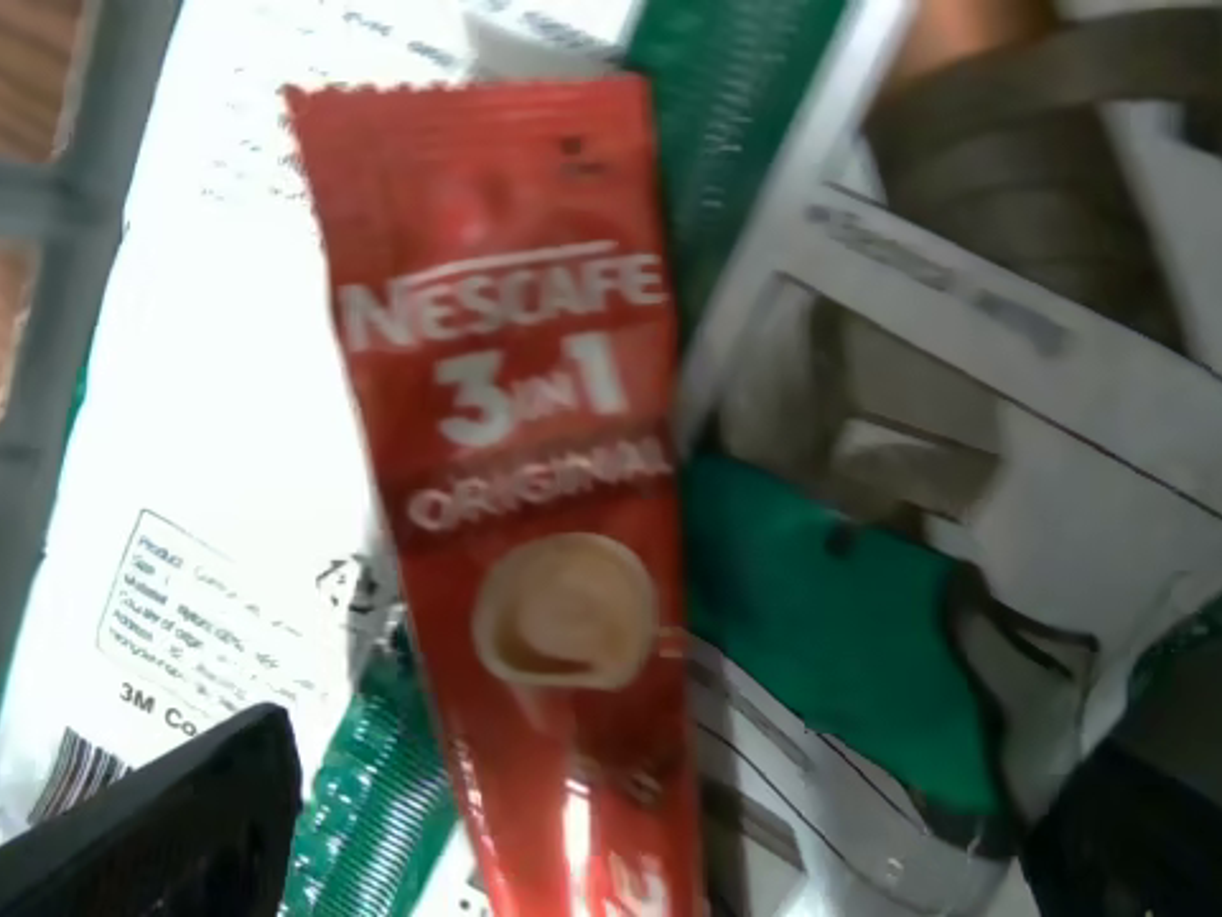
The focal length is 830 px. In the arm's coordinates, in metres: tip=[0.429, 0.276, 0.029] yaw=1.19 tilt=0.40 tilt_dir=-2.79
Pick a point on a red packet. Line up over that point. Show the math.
Red packet: pixel (484, 182)
Spot straight below the gripper: (639, 751)
Error right in the picture ≈ -0.013 m
Error up in the picture ≈ 0.062 m
Picture right, in the arm's axes = (cos(yaw), sin(yaw)) = (cos(1.19), sin(1.19)) = (0.372, 0.928)
Picture up, in the arm's axes = (-sin(yaw), cos(yaw)) = (-0.928, 0.372)
Move = error right * picture right + error up * picture up = -0.013 * (0.372, 0.928) + 0.062 * (-0.928, 0.372) = (-0.062, 0.011) m
Target = tip + move = (0.429, 0.276) + (-0.062, 0.011) = (0.367, 0.287) m
Distance to move = sqrt((-0.062)^2 + 0.011^2) = 0.063 m
Already lined up (within 0.02 m)? 0.063 >= 0.02, so no
